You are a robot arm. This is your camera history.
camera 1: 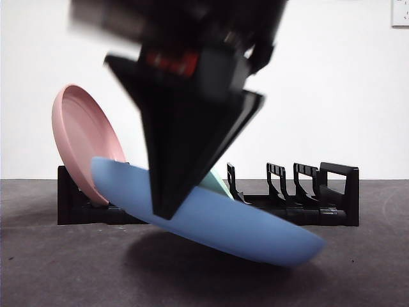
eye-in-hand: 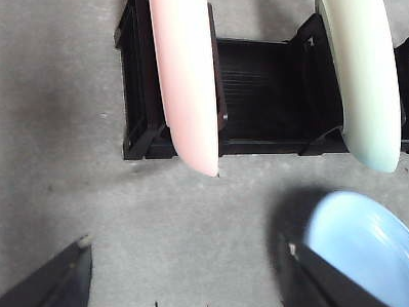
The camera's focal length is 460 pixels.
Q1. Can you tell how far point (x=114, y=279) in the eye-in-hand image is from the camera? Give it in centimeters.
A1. 36 centimeters.

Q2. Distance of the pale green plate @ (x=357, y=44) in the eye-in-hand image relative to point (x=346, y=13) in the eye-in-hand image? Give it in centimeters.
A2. 2 centimeters.

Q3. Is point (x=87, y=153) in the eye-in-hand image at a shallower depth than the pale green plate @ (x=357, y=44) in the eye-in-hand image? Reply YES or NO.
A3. NO.

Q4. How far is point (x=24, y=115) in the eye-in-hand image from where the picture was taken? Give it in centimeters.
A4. 37 centimeters.

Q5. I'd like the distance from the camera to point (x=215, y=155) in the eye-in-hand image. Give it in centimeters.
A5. 28 centimeters.

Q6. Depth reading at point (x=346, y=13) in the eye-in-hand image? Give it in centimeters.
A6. 32 centimeters.

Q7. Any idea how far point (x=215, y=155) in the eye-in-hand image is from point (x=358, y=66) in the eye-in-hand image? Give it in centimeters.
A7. 12 centimeters.

